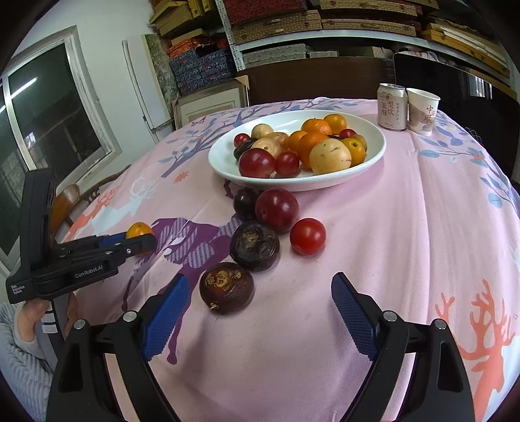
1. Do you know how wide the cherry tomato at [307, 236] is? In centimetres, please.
2.9 centimetres
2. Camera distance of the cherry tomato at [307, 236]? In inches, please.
5.9 inches
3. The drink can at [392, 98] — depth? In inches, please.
10.0 inches
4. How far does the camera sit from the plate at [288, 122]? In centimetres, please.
35.1 centimetres
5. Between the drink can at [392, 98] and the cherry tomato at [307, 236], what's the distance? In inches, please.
13.0 inches
